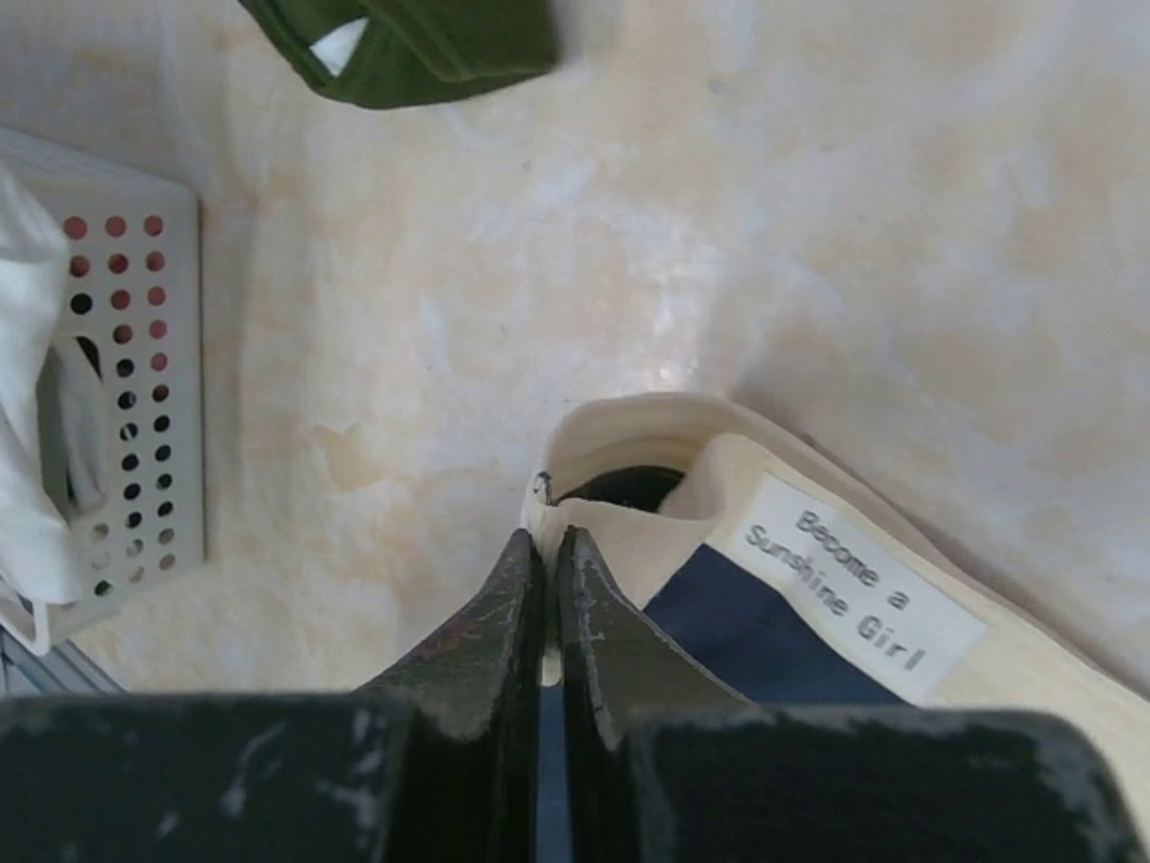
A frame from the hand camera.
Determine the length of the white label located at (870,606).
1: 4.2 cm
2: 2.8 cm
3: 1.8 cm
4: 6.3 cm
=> 4
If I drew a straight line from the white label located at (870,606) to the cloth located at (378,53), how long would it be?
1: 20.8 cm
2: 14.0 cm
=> 1
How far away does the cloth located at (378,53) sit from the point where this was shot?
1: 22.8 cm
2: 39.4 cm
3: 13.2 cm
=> 1
